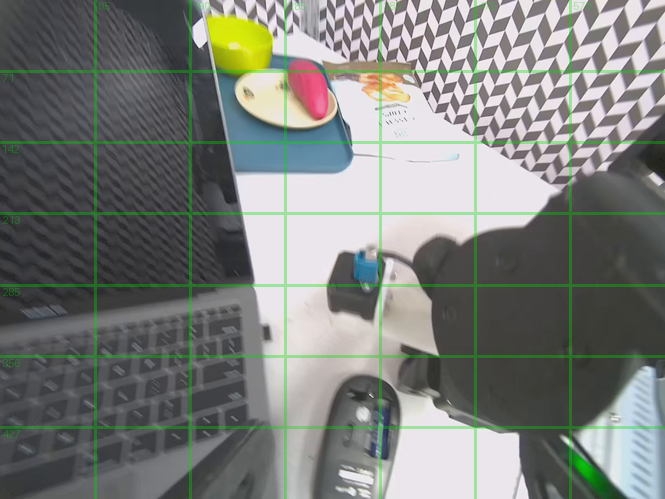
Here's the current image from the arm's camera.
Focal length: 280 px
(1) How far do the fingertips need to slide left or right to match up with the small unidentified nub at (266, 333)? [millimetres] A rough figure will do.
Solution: left 95
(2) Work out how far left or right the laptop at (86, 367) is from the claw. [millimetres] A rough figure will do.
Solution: left 211
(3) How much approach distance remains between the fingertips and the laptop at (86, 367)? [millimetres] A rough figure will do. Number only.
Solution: 89
